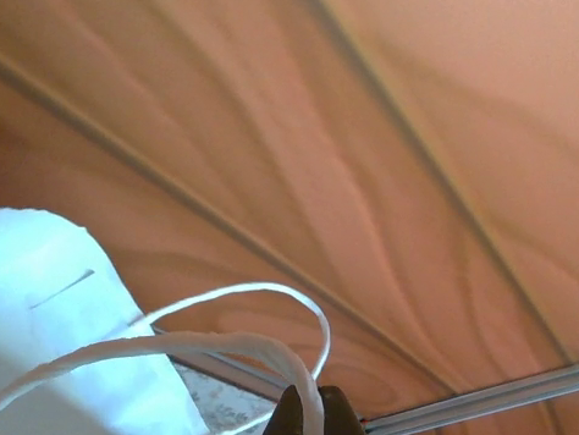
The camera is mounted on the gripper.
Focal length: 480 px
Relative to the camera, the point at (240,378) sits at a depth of 67.2 cm.
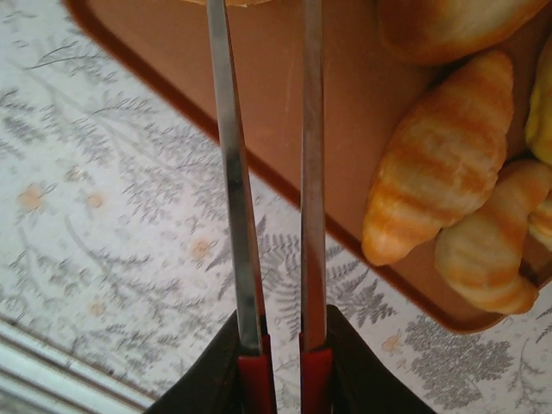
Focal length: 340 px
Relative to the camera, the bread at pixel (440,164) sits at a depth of 18.1 cm.
